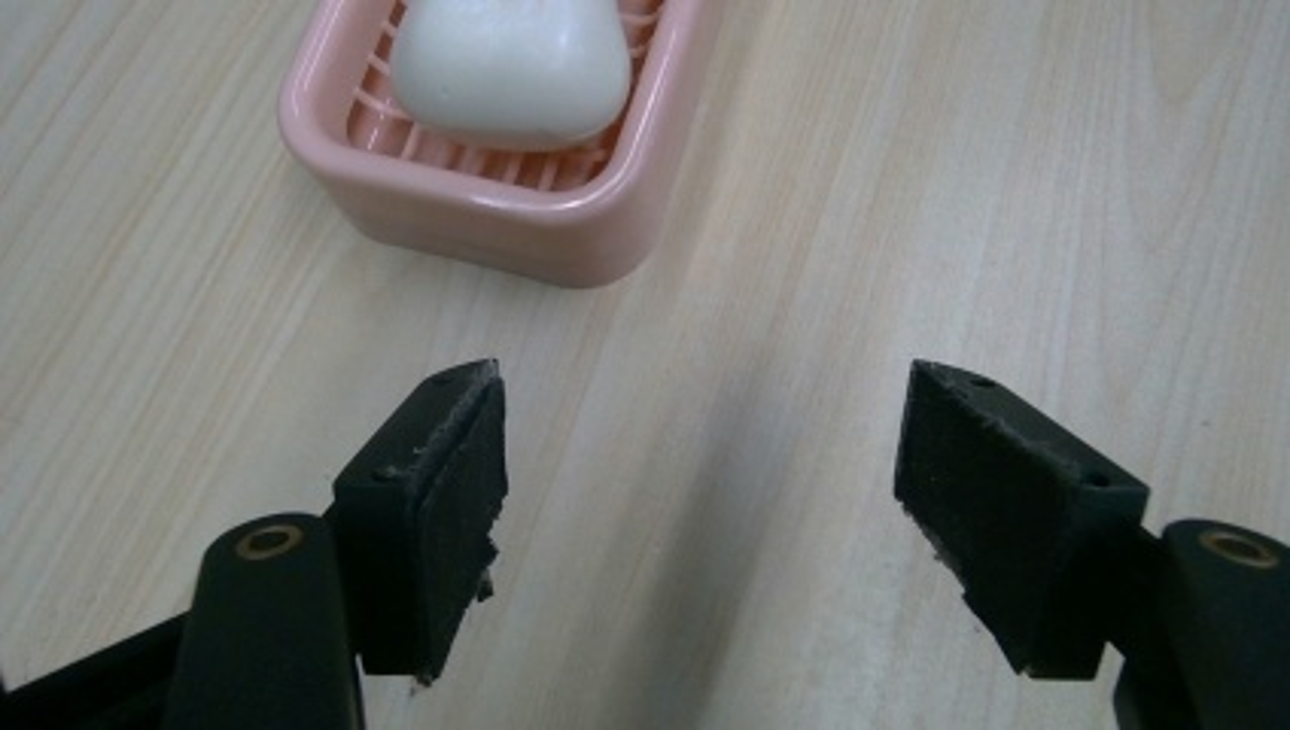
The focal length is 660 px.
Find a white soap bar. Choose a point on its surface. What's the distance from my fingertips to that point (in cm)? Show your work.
Where the fingertips would meet: pixel (701, 409), depth ≈ 11.4 cm
White soap bar: pixel (509, 68), depth ≈ 13.0 cm
Ahead = object depth - fingertip depth = 13.0 - 11.4 = 1.6 cm
Right of the fingertips ≈ -3.6 cm
Down from the fingertips ≈ -6.6 cm
Straight-line distance = √(ahead² + right² + down²) = √(1.6² + (-3.6)² + (-6.6)²) = 7.7 cm
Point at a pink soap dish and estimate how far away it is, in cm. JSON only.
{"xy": [549, 217], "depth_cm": 13.5}
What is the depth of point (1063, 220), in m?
0.165
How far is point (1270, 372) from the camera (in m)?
0.155
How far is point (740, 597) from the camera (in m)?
0.148
